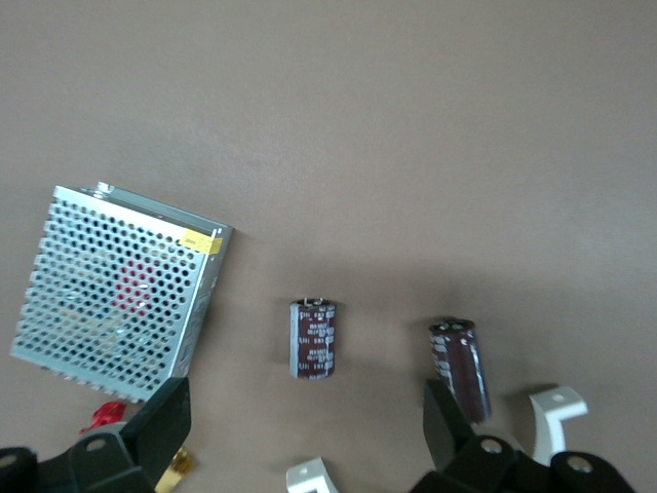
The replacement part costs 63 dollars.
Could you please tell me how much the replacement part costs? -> 63 dollars
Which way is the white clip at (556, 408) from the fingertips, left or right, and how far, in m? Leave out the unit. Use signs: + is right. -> 0.152
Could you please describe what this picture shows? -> A perforated metal box, two dark cylindrical capacitors, some white plastic pieces and a partly visible red and brass-coloured item lie on a plain surface, with black gripper fingers at the bottom edge.
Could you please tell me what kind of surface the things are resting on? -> A plain, smooth greyish-brown surface
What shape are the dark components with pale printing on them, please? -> They are cylindrical.
